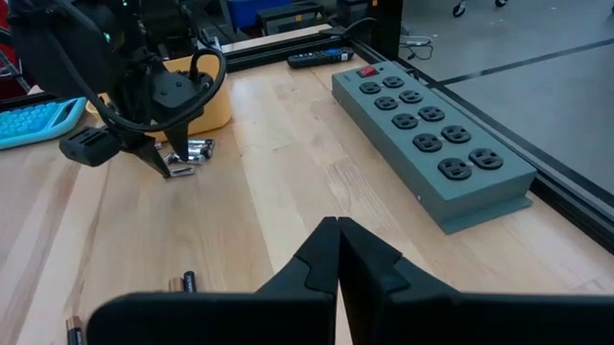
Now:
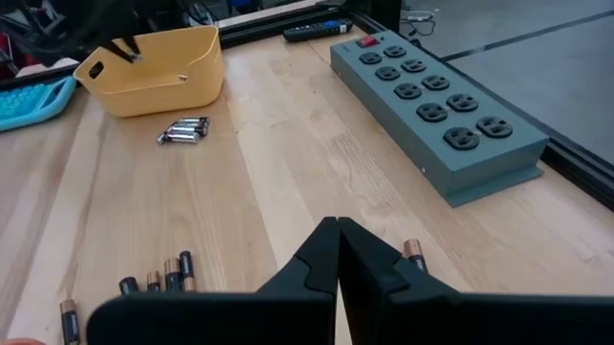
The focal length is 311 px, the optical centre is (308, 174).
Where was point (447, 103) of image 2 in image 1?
[442, 133]
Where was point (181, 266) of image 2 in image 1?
[185, 286]
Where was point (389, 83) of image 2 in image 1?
[387, 113]
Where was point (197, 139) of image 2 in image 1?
[202, 161]
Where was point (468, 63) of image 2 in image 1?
[465, 88]
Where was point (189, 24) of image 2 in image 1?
[197, 48]
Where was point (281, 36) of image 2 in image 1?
[285, 62]
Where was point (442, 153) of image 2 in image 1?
[436, 182]
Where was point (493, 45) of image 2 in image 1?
[491, 70]
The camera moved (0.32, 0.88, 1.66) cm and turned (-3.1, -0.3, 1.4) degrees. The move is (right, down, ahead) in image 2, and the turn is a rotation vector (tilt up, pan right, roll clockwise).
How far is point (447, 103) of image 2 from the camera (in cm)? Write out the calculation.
In image 1: (442, 133)
Lens distortion: small
Corrected for the turn = (442, 133) rotated by (3.1, 0.3, -1.4) degrees = (444, 112)
Disparity in y = 112 - 103 = 9 px, too small to triangulate
Depth ≈ 34.9 cm
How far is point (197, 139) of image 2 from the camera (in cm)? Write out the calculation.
In image 1: (202, 161)
Lens distortion: small
Corrected for the turn = (202, 161) rotated by (3.1, 0.3, -1.4) degrees = (203, 147)
Disparity in y = 147 - 139 = 8 px, too small to triangulate
Depth ≈ 42.3 cm
